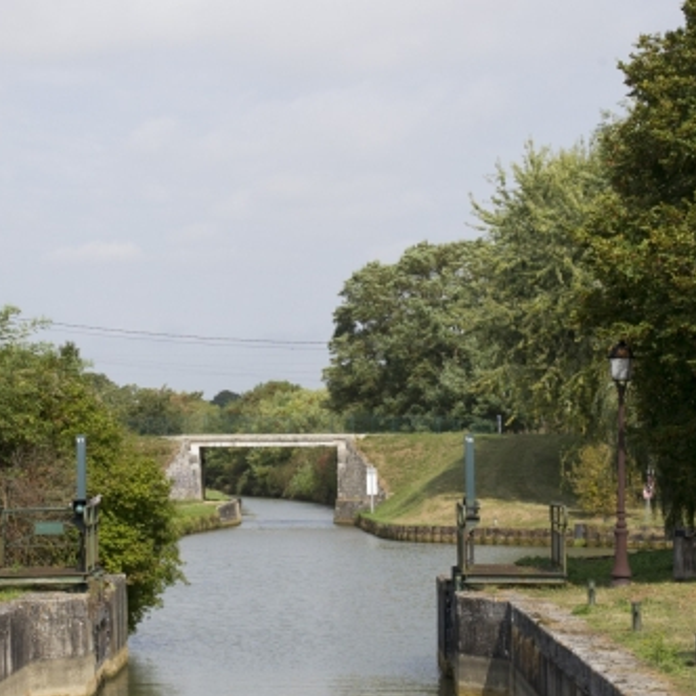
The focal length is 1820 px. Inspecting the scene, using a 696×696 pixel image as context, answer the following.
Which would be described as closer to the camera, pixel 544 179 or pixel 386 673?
pixel 386 673

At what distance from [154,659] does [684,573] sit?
11.1m

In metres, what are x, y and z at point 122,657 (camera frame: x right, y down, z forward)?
(-4.16, 5.71, 33.77)

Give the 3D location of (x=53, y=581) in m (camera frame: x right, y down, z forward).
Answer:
(-4.77, 3.79, 29.65)

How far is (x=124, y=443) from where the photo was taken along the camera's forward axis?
35.6m

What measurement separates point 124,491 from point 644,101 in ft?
39.2

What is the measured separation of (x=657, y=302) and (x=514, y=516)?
163 ft

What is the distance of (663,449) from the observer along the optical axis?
31.7 m

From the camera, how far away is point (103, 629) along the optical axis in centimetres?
3151

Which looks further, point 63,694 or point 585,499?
point 585,499

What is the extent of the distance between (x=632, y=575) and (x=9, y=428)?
11.7 meters

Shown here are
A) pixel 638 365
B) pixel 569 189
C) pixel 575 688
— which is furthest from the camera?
pixel 569 189

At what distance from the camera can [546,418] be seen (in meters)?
75.0

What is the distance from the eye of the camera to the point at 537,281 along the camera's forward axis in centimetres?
6765

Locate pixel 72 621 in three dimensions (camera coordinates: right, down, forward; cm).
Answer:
(-438, 435, 2906)

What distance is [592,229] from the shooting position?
31.3 metres

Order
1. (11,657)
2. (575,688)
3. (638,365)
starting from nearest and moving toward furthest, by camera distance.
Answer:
1. (575,688)
2. (11,657)
3. (638,365)

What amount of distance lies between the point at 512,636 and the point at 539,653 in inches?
152

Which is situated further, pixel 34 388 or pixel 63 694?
pixel 34 388

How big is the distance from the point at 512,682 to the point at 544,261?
41893 mm

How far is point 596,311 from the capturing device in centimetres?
3126

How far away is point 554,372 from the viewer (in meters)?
66.3

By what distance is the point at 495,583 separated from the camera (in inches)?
1218
